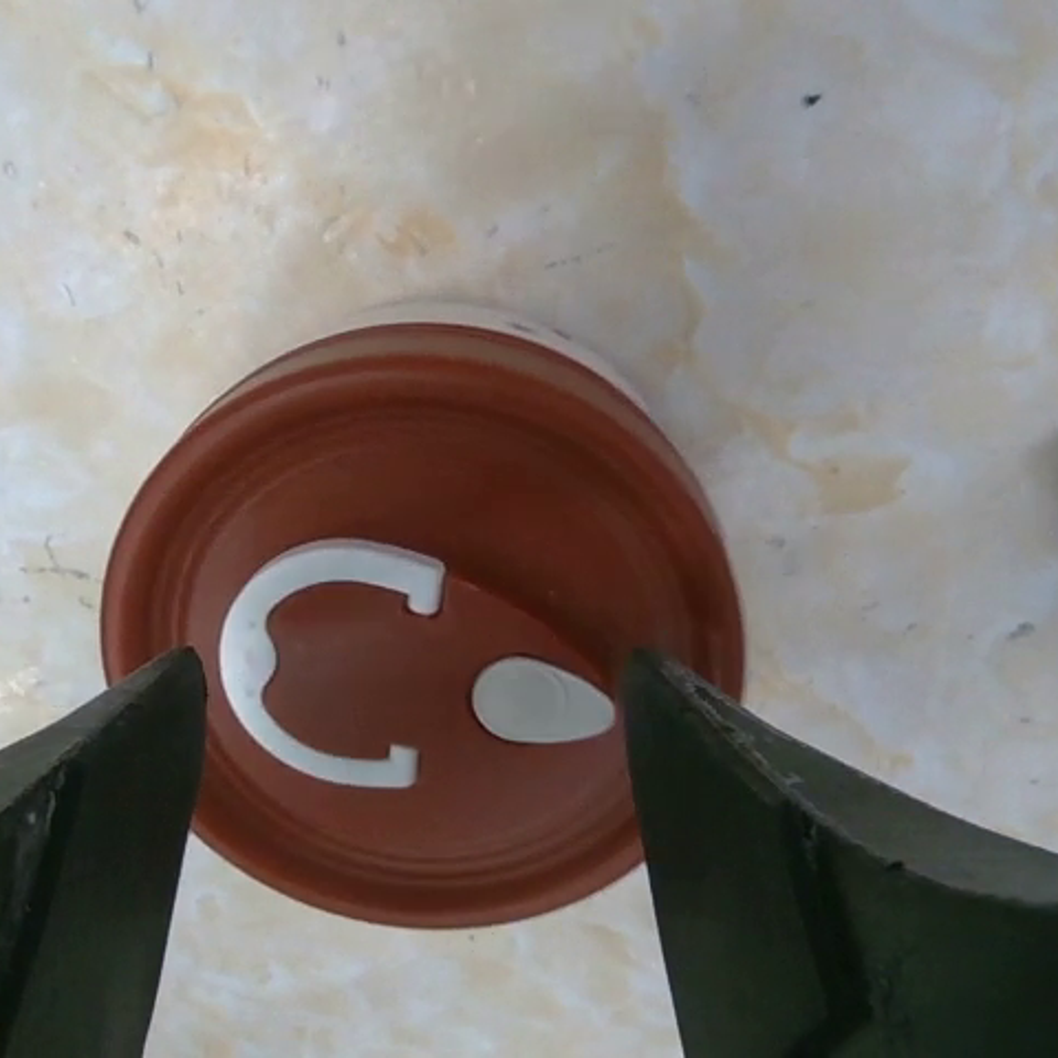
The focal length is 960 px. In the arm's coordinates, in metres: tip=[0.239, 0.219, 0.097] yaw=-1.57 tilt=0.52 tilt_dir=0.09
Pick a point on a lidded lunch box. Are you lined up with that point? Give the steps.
Lidded lunch box: at (430, 488)
Going straight down, the gripper lands at: (419, 625)
Gap right in the image ~ 0.002 m
Gap up in the image ~ 0.024 m
Image right, in the arm's axes = (cos(yaw), sin(yaw)) = (cos(-1.57), sin(-1.57)) = (0.001, -1.000)
Image up, in the arm's axes = (-sin(yaw), cos(yaw)) = (1.000, 0.001)
Move = gap right * image right + gap up * image up = 0.002 * (0.001, -1.000) + 0.024 * (1.000, 0.001) = (0.024, -0.002) m
Goal = tip + move = (0.239, 0.219) + (0.024, -0.002) = (0.263, 0.217) m
Length of the move = sqrt(0.024**2 + (-0.002)**2) = 0.024 m
Lined up (within 0.02 m)? 0.024 >= 0.02, so no
